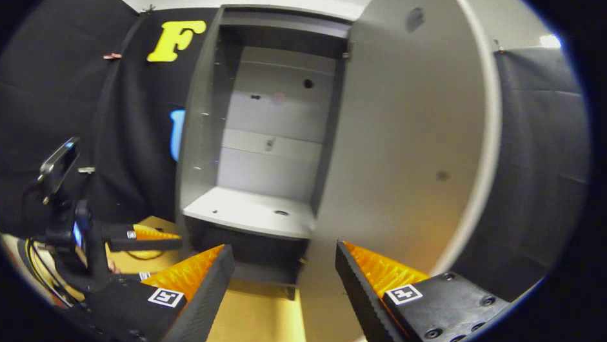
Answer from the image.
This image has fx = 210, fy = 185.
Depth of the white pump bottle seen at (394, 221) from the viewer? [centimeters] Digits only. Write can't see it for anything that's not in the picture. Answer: can't see it
